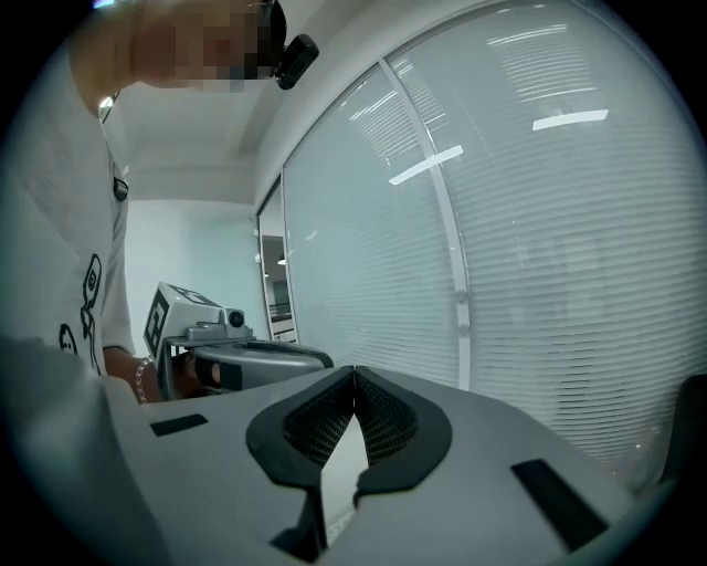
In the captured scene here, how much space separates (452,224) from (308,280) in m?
0.765

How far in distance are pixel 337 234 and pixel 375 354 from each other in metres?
0.535

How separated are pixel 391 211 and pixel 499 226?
0.331 m

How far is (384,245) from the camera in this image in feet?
1.864

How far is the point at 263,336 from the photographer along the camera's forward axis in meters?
1.755

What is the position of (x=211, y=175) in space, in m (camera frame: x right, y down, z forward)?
(-1.708, -1.269, 1.434)

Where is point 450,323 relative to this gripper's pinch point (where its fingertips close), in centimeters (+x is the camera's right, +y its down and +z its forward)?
(27.9, 6.7, 32.0)

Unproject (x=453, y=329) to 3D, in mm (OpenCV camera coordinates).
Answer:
(280, 138, 419)

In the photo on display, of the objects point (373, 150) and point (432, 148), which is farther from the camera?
point (373, 150)

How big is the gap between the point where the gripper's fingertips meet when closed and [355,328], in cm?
60.7

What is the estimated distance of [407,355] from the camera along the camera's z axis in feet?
1.727

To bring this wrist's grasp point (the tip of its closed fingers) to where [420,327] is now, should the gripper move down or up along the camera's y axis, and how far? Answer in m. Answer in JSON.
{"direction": "down", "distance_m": 0.094}

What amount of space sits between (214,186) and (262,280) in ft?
4.233

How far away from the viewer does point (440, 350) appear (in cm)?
44.7

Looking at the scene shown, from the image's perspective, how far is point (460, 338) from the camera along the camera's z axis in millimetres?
404

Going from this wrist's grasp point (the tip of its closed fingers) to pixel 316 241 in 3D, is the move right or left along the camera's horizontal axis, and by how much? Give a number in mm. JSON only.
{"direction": "left", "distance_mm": 192}

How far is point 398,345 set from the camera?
1.807 ft

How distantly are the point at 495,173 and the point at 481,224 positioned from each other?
155 mm

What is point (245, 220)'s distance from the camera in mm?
1709

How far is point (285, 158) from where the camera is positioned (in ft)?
3.573

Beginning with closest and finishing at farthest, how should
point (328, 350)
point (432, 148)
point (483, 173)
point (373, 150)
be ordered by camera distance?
point (483, 173) → point (432, 148) → point (373, 150) → point (328, 350)

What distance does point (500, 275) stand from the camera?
338mm

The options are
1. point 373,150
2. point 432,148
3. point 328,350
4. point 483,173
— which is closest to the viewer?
point 483,173

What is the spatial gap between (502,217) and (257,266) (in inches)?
81.74

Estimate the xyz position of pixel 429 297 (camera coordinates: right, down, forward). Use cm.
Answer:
(22.3, 5.1, 46.9)

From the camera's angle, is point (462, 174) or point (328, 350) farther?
point (328, 350)

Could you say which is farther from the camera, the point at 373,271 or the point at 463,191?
the point at 373,271
